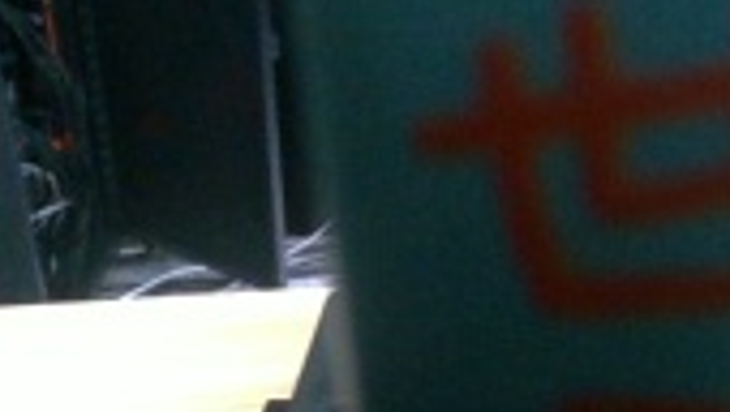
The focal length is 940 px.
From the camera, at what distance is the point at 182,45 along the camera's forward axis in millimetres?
1717

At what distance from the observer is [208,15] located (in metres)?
1.641

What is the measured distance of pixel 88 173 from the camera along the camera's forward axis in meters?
1.886

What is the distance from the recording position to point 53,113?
186.5 centimetres

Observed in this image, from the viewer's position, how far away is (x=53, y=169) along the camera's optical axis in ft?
5.794

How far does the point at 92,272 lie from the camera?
6.138ft

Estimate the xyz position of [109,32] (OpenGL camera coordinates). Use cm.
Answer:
(-48.0, 32.4, -188.0)

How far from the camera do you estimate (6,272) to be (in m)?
1.395

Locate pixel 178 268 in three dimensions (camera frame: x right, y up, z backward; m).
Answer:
(-0.375, -0.131, -1.939)

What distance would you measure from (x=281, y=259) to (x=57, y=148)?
1.596ft

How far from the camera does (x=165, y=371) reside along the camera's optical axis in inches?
14.41

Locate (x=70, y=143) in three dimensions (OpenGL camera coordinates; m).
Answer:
(-0.558, 0.113, -1.873)

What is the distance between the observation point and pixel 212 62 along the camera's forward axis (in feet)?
5.442
